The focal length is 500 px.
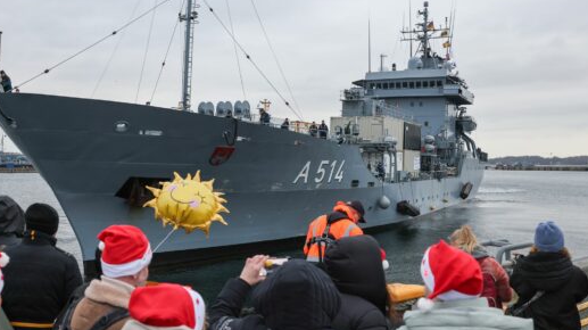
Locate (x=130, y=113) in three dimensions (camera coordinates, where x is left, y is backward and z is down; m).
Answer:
(3.40, -10.20, -1.07)

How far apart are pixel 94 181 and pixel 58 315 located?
26.7 ft

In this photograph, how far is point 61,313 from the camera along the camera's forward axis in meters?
2.85

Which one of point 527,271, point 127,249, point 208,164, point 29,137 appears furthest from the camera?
point 208,164

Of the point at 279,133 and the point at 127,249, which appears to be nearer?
the point at 127,249

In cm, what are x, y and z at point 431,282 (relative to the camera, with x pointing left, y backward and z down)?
(-55, -205, 47)

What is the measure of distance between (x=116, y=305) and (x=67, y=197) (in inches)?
363

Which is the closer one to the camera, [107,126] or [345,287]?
[345,287]

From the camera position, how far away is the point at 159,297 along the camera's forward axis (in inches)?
70.0

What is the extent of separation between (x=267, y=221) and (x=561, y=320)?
10.7 meters

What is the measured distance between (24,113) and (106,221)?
297 centimetres

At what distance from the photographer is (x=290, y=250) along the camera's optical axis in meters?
15.2

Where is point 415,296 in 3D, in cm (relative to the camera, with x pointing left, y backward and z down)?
(-73, -309, 79)

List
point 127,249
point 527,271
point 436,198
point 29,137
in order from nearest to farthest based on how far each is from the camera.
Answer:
point 127,249
point 527,271
point 29,137
point 436,198

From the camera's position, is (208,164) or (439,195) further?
(439,195)

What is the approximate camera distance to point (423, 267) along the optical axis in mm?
2138

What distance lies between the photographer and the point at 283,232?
14439mm

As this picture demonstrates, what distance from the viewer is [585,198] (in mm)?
46534

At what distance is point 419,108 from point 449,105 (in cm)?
173

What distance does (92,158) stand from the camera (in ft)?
33.8

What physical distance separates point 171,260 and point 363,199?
309 inches

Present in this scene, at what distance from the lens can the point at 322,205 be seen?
612 inches

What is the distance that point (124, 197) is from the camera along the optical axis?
11.2 m
